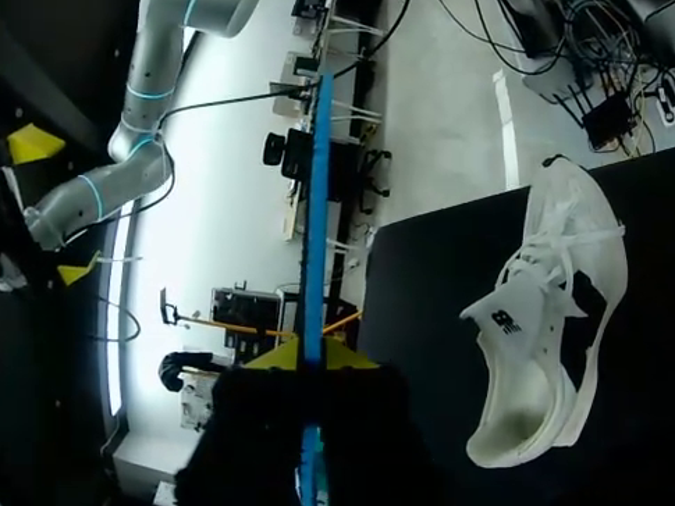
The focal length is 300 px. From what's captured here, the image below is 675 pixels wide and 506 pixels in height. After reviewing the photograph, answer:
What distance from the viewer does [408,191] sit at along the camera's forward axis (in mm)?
2210

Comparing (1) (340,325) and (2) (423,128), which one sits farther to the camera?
(1) (340,325)

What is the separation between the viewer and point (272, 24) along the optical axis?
3121 mm

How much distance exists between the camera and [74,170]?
85.10 inches

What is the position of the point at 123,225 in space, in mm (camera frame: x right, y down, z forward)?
(-2214, -254, 2448)

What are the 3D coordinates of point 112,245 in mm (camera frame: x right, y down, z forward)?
(-2317, -44, 2382)

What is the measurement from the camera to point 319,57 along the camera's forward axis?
9.412 feet

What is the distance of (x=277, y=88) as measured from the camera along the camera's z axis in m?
2.846

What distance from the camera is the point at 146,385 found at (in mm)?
2731

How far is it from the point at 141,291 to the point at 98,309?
0.574 metres

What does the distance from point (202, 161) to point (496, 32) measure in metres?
3.058

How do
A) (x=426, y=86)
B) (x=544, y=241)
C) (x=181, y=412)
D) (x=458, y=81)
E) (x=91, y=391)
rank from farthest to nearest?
(x=181, y=412) > (x=91, y=391) > (x=426, y=86) > (x=458, y=81) > (x=544, y=241)

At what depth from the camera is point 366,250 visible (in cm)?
286.8

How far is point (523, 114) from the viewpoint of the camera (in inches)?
42.71

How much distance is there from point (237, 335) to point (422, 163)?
2.274m

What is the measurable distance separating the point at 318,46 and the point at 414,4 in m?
1.346

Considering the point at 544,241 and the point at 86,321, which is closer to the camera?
the point at 544,241
